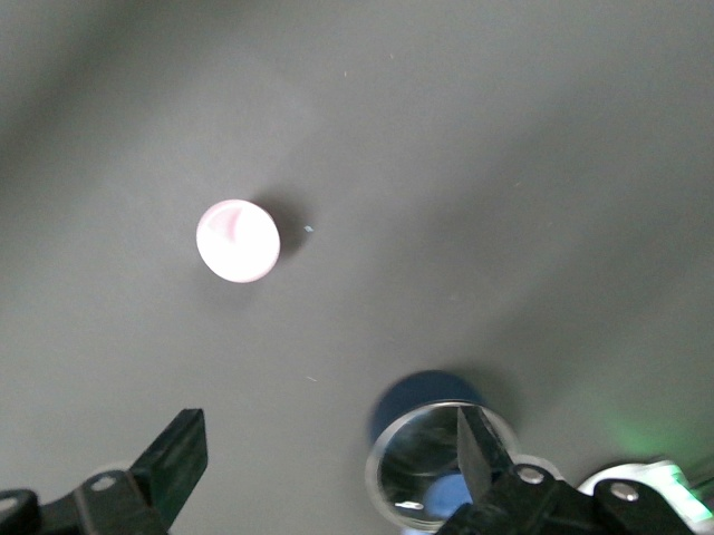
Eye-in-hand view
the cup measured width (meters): 0.078
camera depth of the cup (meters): 0.429
